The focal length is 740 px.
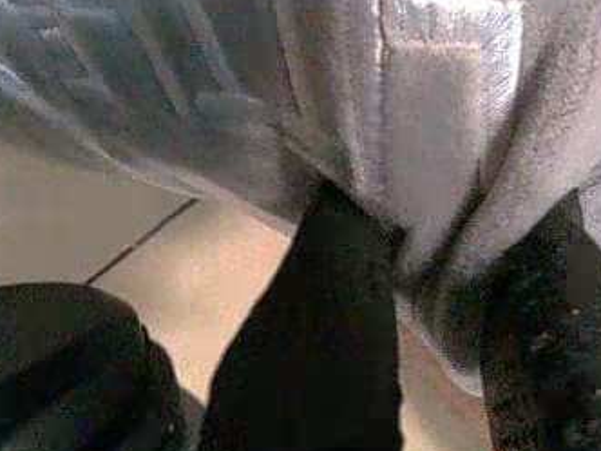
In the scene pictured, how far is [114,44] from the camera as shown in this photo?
0.302 feet

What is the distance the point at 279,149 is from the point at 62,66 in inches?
1.57

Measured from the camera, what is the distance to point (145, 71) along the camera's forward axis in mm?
93

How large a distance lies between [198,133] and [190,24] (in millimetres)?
21

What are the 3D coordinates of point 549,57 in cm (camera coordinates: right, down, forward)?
(2.2, -1.5, 6.3)

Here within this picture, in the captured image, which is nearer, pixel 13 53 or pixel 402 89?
pixel 402 89

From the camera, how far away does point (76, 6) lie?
9.0cm

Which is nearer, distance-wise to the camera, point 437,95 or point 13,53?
point 437,95

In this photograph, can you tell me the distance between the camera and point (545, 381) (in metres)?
0.066

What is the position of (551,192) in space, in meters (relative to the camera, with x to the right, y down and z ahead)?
(0.025, -0.003, 0.071)

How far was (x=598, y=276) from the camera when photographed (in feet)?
0.222

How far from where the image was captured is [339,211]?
0.253ft

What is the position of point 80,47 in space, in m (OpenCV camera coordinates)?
(-0.029, -0.023, 0.098)

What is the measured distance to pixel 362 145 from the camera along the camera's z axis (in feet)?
0.243

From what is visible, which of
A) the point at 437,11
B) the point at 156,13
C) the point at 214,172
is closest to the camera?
the point at 437,11

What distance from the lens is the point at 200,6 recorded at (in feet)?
0.249

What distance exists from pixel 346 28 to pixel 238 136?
0.097ft

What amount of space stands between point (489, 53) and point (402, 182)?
0.017 meters

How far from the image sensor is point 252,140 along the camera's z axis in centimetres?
9.0

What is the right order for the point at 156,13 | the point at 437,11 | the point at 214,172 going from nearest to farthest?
the point at 437,11 < the point at 156,13 < the point at 214,172

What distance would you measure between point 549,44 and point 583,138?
12 millimetres

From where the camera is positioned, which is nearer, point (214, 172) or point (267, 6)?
point (267, 6)
